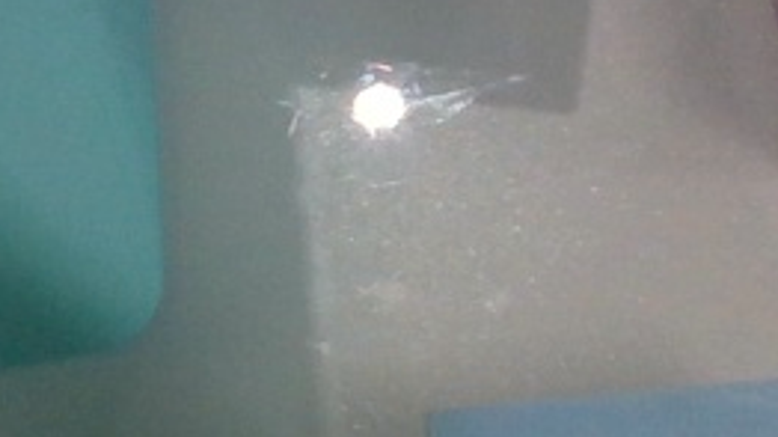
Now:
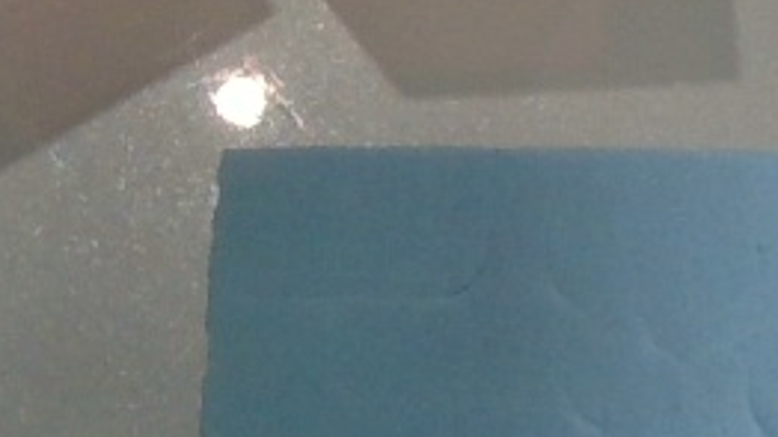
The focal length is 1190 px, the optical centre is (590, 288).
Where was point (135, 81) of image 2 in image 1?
out of view
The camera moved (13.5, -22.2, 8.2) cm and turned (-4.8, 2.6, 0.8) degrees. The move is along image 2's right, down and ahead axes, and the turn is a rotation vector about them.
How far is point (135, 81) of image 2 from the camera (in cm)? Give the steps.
Match in image 1: out of view, so can't triangulate
Estimated depth ~ 21.2 cm
